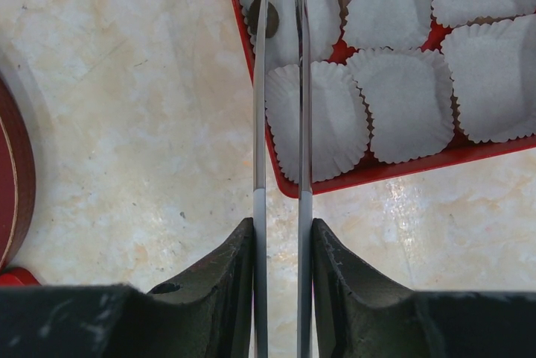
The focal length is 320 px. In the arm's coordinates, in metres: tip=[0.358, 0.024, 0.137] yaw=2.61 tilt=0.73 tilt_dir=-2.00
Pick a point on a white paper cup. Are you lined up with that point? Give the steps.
White paper cup: at (501, 55)
Spot straight below the gripper: (298, 191)
Error right in the image ≈ 0.146 m
Error up in the image ≈ 0.100 m
Image right, in the arm's axes = (cos(yaw), sin(yaw)) = (cos(2.61), sin(2.61)) = (-0.862, 0.507)
Image up, in the arm's axes = (-sin(yaw), cos(yaw)) = (-0.507, -0.862)
Move = error right × image right + error up × image up = 0.146 × (-0.862, 0.507) + 0.100 × (-0.507, -0.862) = (-0.177, -0.012) m
Goal = tip + move = (0.358, 0.024) + (-0.177, -0.012) = (0.181, 0.012) m
Distance to move = √((-0.177)² + (-0.012)²) = 0.177 m
Lined up (within 0.02 m)? 0.177 ≥ 0.02, so no
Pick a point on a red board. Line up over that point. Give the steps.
Red board: at (5, 156)
Spot straight below the gripper: (298, 191)
Error right in the image ≈ -0.258 m
Error up in the image ≈ 0.022 m
Image right, in the arm's axes = (cos(yaw), sin(yaw)) = (cos(2.61), sin(2.61)) = (-0.862, 0.507)
Image up, in the arm's axes = (-sin(yaw), cos(yaw)) = (-0.507, -0.862)
Move = error right × image right + error up × image up = -0.258 × (-0.862, 0.507) + 0.022 × (-0.507, -0.862) = (0.211, -0.150) m
Goal = tip + move = (0.358, 0.024) + (0.211, -0.150) = (0.569, -0.126) m
Distance to move = √(0.211² + (-0.150)²) = 0.259 m
Lined up before the move (within 0.02 m)? 0.259 ≥ 0.02, so no
